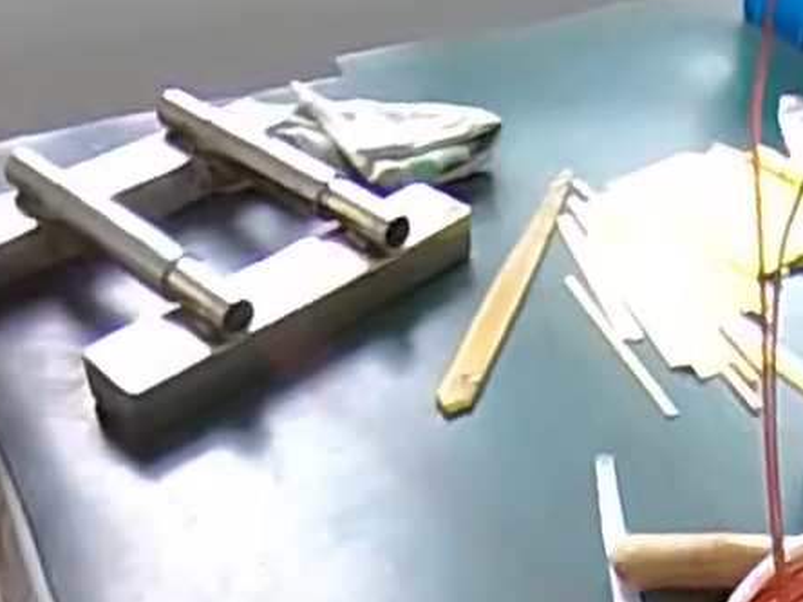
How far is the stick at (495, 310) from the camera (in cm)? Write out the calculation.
Edge pixels: (569, 171), (445, 417)
Actual size ≈ 13.4 cm
Size in the image = √((569 - 445)² + (417 - 171)²) = 275 px
Focal length ≈ 1270 px
Depth = focal length × actual size / size in the image = 1270 × 13.4 / 275 = 61.9 cm
